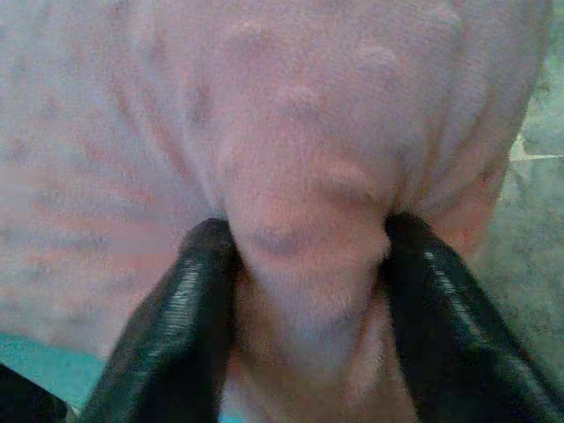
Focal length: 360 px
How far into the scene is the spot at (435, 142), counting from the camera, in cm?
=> 8.1cm, roughly.
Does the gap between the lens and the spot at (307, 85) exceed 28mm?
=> Yep
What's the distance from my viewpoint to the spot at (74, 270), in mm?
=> That's 107mm.
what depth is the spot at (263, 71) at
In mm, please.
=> Maybe 73mm.
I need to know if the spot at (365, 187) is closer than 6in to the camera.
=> Yep
